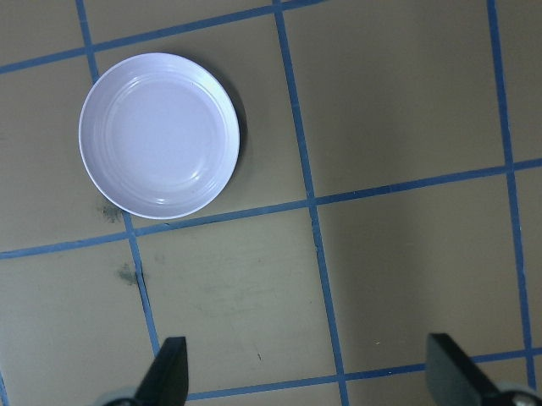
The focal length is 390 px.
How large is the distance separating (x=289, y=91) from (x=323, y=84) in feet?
0.137

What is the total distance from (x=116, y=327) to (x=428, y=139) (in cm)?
47.4

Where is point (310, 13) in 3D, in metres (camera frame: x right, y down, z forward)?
(0.041, -0.224, 0.466)

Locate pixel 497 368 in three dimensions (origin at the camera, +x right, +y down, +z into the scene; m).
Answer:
(0.283, 0.215, 0.497)

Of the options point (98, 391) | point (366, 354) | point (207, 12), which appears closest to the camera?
point (207, 12)

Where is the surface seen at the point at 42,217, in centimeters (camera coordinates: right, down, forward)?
(-31.1, 2.3, 52.1)

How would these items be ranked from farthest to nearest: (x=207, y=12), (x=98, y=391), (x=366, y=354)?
(x=98, y=391)
(x=366, y=354)
(x=207, y=12)

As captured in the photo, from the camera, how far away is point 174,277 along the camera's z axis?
1.696ft

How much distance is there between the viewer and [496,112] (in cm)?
46.3

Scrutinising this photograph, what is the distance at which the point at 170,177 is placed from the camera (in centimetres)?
49.9

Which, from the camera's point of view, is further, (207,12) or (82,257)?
(82,257)

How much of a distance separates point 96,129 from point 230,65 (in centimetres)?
18.5

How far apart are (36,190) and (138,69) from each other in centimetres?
21.4

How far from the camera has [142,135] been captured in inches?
19.48

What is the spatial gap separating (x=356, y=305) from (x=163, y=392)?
41.9 cm

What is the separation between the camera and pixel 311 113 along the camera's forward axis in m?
0.480

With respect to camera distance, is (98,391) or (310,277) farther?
(98,391)

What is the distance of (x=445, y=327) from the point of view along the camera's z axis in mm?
497

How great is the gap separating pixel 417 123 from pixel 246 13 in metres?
0.245

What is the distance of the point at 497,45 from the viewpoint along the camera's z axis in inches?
17.89

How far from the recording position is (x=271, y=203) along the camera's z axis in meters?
0.496

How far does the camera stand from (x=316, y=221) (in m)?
0.494

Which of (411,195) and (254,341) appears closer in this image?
(411,195)
